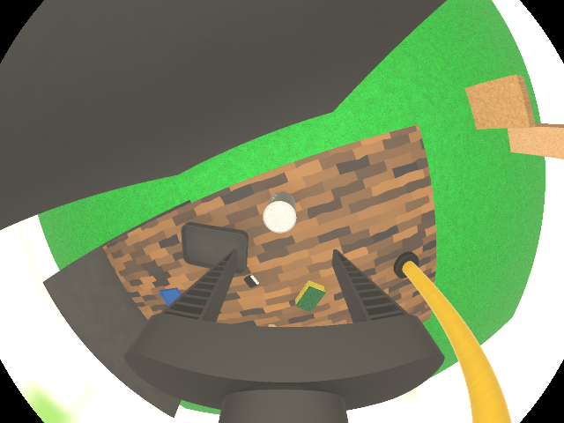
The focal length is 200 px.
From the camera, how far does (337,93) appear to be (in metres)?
0.77

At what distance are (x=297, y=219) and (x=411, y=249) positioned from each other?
1.252 ft

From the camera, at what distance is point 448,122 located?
115.3 centimetres

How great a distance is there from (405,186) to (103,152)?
826 millimetres

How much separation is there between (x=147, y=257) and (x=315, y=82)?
32.75 inches

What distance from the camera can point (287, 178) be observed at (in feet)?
1.59

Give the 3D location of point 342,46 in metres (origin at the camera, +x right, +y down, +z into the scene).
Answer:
(0.138, -0.378, 0.327)

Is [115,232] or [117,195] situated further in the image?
[115,232]

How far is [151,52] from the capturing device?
16.5cm

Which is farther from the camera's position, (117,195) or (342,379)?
(117,195)

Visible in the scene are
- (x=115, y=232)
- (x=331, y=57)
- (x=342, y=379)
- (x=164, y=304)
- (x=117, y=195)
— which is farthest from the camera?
(x=115, y=232)

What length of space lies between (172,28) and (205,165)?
1298 mm

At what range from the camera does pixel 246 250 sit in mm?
519

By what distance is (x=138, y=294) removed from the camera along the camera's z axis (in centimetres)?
63.4

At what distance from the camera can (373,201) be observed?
0.49 metres

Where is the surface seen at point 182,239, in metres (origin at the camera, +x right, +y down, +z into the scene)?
(-0.288, 0.081, 0.522)

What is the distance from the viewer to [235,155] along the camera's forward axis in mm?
1337
